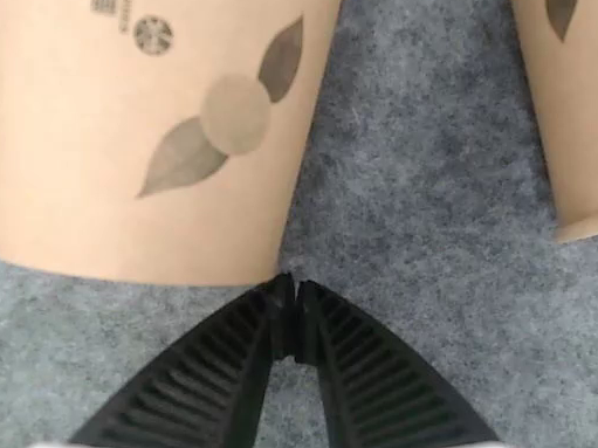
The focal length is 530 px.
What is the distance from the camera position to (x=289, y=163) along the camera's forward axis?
10.4 cm

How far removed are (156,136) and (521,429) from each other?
0.12 meters

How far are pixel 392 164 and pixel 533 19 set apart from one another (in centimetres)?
4.7

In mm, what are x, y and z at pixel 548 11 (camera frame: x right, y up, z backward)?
(51, 44, -106)

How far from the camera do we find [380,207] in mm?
139

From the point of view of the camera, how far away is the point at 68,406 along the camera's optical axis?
13.6cm

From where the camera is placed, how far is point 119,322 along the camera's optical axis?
0.14m

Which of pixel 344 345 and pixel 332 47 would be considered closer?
pixel 344 345

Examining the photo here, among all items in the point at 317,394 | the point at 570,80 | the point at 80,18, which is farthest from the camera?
the point at 317,394

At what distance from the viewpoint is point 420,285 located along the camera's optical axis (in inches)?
5.48

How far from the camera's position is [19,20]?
8.5 cm

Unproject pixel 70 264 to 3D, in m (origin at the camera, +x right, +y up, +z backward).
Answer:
(-0.037, -0.007, -0.089)

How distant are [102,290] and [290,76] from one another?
3.05 inches

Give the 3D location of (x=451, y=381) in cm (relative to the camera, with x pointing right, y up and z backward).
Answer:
(4.0, -4.1, -13.9)

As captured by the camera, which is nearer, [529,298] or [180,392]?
[180,392]

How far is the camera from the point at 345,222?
0.14m

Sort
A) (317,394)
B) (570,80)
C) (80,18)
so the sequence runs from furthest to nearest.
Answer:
(317,394) > (570,80) > (80,18)

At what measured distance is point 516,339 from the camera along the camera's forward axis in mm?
139

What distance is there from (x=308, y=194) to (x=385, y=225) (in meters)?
0.02

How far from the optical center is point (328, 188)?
13.9 centimetres

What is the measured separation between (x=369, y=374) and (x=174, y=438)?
1.35 inches

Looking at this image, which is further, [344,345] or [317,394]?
[317,394]
